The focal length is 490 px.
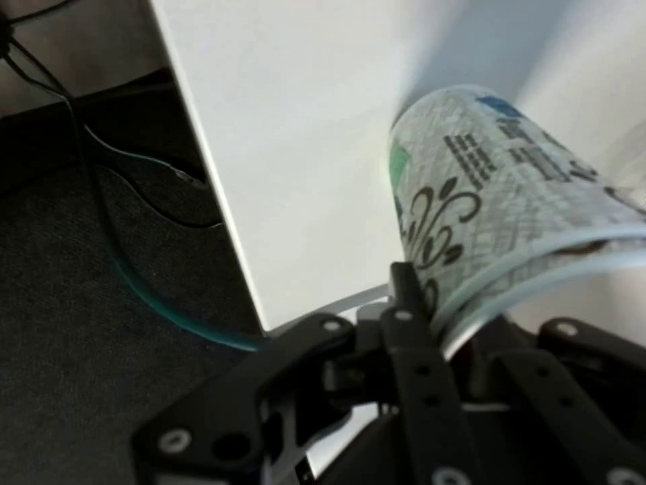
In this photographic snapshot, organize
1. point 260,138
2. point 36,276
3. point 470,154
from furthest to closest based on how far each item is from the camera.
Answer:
point 36,276 > point 260,138 > point 470,154

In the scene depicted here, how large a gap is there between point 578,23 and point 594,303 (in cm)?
13.3

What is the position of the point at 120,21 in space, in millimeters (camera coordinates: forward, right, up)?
(956, -391, 426)

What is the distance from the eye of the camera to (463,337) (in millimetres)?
124

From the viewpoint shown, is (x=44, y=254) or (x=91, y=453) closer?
(x=44, y=254)

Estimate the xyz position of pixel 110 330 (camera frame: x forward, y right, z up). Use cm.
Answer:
(141.6, -60.9, -25.1)

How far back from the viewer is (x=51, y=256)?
1.222 metres

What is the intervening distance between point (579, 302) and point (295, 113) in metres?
0.132

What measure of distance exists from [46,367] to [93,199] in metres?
0.567

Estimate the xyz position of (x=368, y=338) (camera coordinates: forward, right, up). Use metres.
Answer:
(0.125, 0.012, -0.024)

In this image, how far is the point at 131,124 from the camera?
1108mm

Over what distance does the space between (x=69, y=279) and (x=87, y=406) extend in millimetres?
512

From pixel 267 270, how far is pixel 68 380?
1.470m

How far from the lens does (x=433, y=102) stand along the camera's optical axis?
210 mm

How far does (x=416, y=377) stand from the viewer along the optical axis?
95mm

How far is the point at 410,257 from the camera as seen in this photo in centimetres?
16.5

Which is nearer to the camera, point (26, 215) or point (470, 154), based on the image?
point (470, 154)

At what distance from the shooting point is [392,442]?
0.277 feet

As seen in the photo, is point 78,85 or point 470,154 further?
point 78,85

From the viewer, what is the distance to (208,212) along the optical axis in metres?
1.333

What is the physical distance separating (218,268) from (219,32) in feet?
4.303

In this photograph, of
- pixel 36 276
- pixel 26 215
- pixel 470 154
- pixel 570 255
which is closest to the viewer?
pixel 570 255

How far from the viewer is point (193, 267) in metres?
1.411
